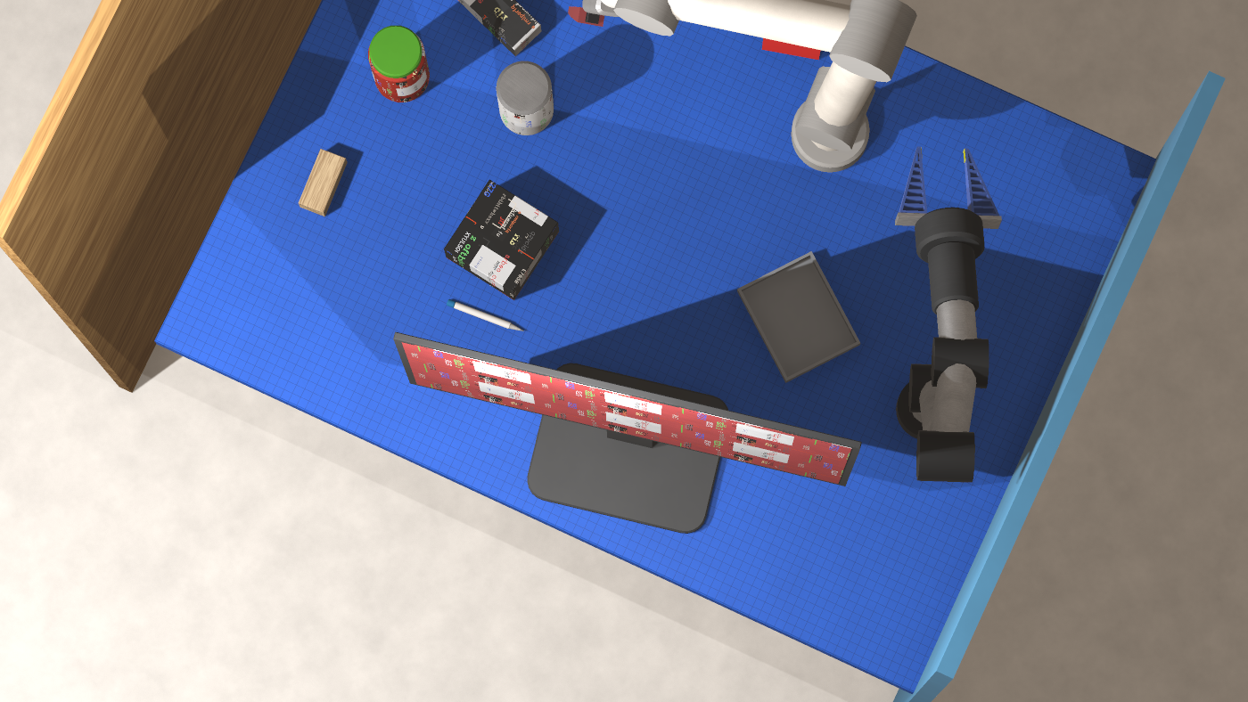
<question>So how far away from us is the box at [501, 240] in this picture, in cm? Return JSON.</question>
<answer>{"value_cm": 481}</answer>
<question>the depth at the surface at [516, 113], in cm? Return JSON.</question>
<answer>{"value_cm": 477}</answer>
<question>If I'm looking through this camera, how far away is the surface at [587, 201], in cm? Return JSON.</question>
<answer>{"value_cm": 488}</answer>
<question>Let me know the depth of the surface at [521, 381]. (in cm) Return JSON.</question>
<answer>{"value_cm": 446}</answer>
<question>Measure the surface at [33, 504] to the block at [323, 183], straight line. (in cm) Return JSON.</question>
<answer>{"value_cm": 91}</answer>
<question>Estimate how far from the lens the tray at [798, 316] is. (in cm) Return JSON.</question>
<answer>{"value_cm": 485}</answer>
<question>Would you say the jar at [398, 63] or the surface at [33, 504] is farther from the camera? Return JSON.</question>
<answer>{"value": "surface at [33, 504]"}</answer>
